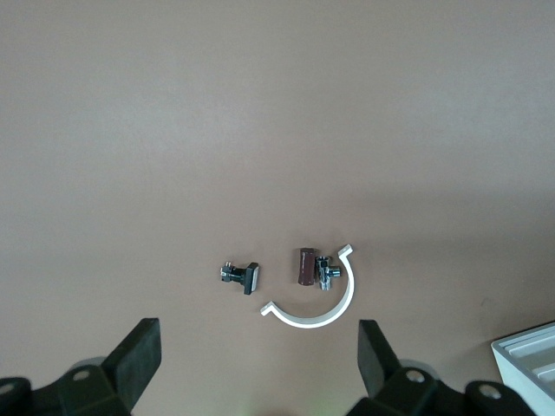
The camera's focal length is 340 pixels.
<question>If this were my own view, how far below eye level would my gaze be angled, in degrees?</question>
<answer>Roughly 81 degrees</answer>
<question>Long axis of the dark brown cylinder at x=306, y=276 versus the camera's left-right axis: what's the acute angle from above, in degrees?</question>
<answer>Roughly 90 degrees</answer>
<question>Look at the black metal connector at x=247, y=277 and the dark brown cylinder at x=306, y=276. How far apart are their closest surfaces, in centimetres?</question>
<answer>Roughly 7.1 cm</answer>
